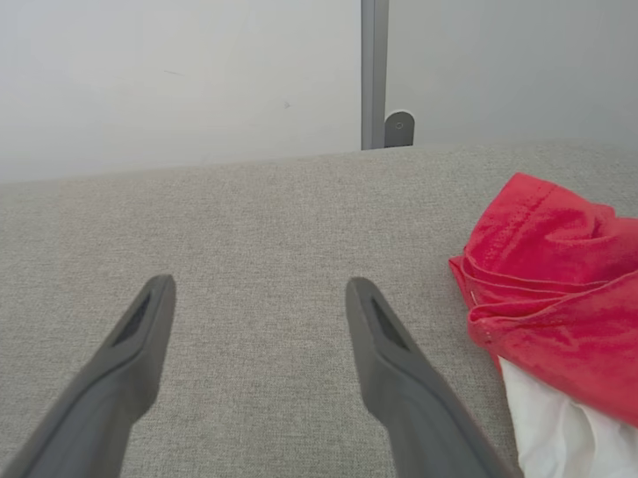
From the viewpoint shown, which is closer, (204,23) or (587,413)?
(587,413)

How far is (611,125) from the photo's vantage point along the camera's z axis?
2.388 ft

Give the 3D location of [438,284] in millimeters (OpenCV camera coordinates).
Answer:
(72, 27, 282)

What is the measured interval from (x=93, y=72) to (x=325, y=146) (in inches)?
13.52

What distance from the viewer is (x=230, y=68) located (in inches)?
21.80

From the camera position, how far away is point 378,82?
24.95 inches

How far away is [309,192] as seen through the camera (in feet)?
1.186

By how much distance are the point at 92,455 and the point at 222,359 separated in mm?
188

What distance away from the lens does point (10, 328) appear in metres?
0.266

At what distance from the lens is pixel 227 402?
23.0 cm

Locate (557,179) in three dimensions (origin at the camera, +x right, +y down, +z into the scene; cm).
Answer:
(18.6, -4.8, 36.7)

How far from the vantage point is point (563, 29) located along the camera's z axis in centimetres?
62.3

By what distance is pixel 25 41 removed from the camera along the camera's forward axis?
511mm

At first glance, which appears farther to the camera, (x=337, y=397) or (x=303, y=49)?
(x=303, y=49)

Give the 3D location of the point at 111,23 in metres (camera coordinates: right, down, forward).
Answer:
(-0.261, -0.275, 0.503)

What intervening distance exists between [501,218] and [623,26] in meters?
0.598

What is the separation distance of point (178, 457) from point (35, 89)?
0.577m

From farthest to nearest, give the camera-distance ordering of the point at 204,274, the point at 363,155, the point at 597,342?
the point at 363,155 > the point at 204,274 > the point at 597,342

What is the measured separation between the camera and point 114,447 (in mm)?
69

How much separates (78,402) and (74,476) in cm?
1.2

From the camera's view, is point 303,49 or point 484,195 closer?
point 484,195

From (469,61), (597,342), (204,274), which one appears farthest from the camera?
(469,61)

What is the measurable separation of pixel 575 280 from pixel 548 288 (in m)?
0.013
